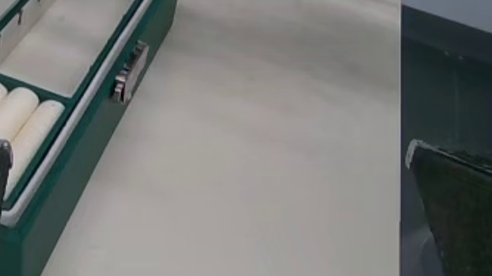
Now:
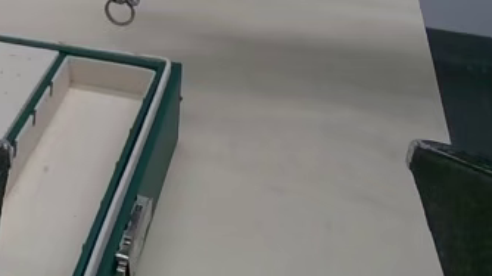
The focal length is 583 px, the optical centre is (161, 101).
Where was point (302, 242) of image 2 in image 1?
[262, 116]
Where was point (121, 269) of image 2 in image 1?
[118, 90]
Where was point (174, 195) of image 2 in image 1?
[162, 66]
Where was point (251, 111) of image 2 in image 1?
[237, 14]
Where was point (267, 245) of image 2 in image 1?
[233, 113]
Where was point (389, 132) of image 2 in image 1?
[351, 49]
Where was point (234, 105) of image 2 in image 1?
[224, 7]
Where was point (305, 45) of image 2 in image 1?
out of view
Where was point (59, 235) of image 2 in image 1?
[70, 62]
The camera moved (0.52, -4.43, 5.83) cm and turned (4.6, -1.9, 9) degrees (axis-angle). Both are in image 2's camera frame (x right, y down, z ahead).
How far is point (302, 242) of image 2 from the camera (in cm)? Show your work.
Match in image 1: (262, 116)
Lens distortion: small
With the camera's turn undone = (262, 116) rotated by (-4.6, 1.9, -9) degrees = (287, 145)
Shift in y = 145 - 242 = -97 px
Pixels from centre = 145 - 101 = 44 px
Depth = (focal length × move down - pixels from centre × move ahead) / shift = (583 × (-4.43) - 44 × 5.83) / (-97) = (-2582.69 - 256.52) / (-97) = -2839.21 / (-97) = 29.3 cm
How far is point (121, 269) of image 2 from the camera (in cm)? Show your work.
Match in image 1: (118, 90)
Lens distortion: small
With the camera's turn undone = (118, 90) rotated by (-4.6, 1.9, -9) degrees = (140, 142)
Shift in y = 142 - 269 = -127 px
Pixels from centre = 142 - 101 = 41 px
Depth = (focal length × move down - pixels from centre × move ahead) / shift = (583 × (-4.43) - 41 × 5.83) / (-127) = (-2582.69 - 239.03) / (-127) = -2821.72 / (-127) = 22.2 cm
